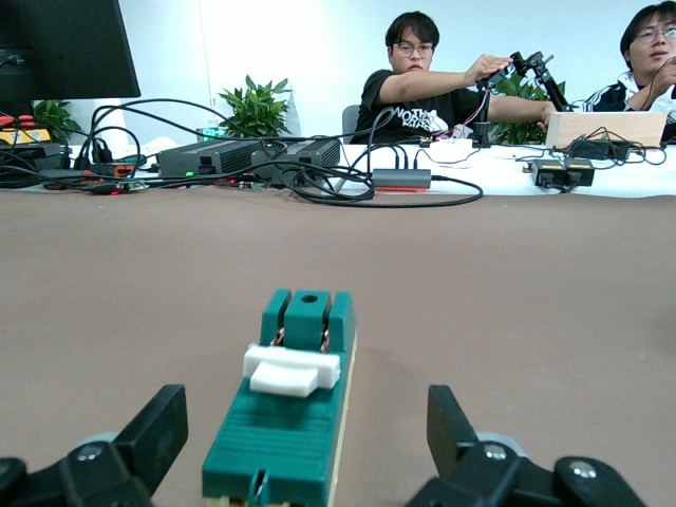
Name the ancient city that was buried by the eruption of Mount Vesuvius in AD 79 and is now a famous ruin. Pompeii
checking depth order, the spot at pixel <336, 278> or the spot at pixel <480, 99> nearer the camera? The spot at pixel <336, 278>.
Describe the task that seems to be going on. The gripper seems to be approaching a green switch with a white handle, perhaps to operate it or pick it up.
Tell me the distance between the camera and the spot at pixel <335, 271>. 14 inches.
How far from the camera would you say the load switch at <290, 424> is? 6 inches.
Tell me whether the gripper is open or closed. The gripper is open, with its two black jaws spread apart.
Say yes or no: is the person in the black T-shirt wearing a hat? No, no hat.
